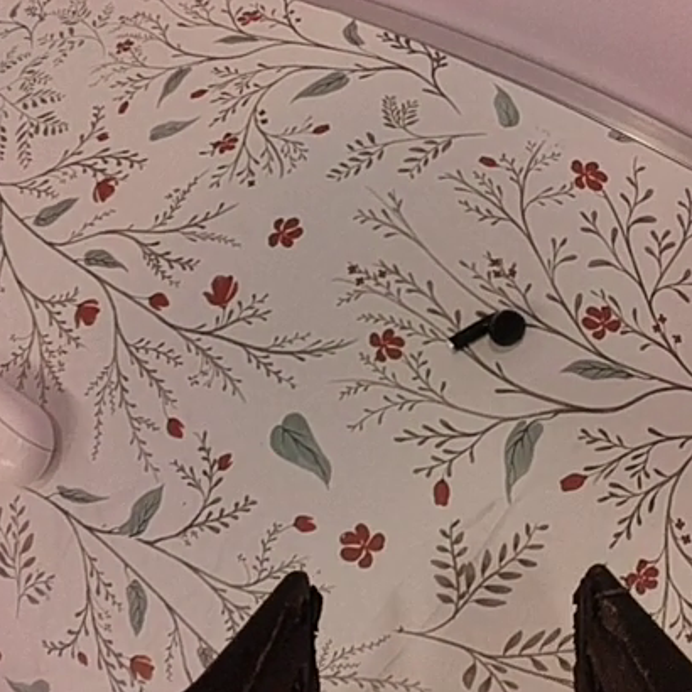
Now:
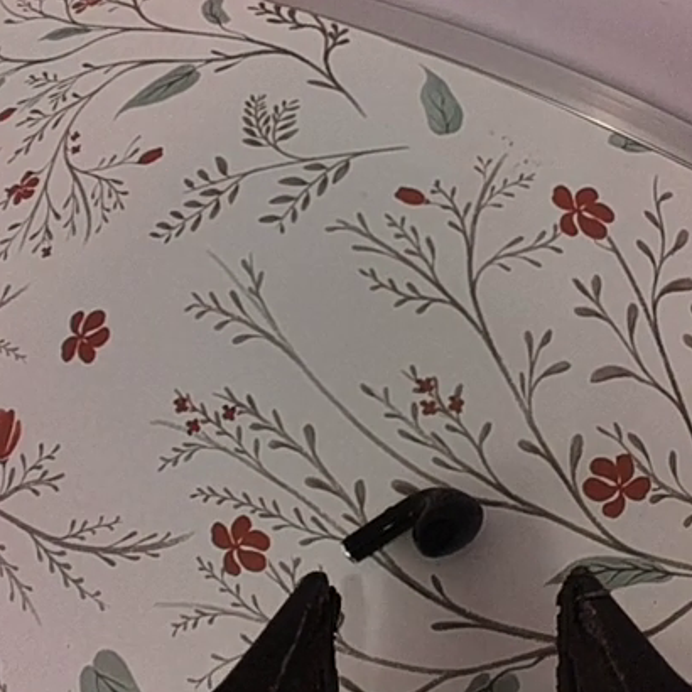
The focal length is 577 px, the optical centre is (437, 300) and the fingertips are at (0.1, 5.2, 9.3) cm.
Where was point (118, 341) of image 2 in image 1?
[309, 235]
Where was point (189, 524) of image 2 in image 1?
[355, 334]
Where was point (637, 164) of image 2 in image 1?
[624, 149]
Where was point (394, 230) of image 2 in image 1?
[478, 180]
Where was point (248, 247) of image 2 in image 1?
[391, 185]
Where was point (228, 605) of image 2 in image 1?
[377, 379]
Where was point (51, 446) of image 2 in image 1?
[261, 295]
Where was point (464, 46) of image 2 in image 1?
[521, 71]
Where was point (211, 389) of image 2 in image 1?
[371, 261]
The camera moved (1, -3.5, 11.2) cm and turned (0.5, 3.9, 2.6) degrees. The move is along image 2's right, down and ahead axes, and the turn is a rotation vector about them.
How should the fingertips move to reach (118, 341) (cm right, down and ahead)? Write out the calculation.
Match in image 1: (309, 235)
Lens distortion: too large to triangulate
Depth by eye ≈ 14.1 cm
Right of the camera ≈ -8.7 cm
Down from the camera ≈ 1.1 cm
From the fingertips = (right, down, depth) - fingertips = (-8.7, 1.1, 14.1) - (0.1, 5.2, 9.3) = (-8.8, -4.1, 4.8) cm
Between the fingers? no
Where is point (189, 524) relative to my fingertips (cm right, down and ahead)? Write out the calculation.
Match in image 1: (355, 334)
Lens distortion: too large to triangulate
Depth by eye ≈ 12.2 cm
Right of the camera ≈ -5.9 cm
Down from the camera ≈ 5.4 cm
From the fingertips = (right, down, depth) - fingertips = (-5.9, 5.4, 12.2) - (0.1, 5.2, 9.3) = (-6.0, 0.2, 2.9) cm
Between the fingers? no
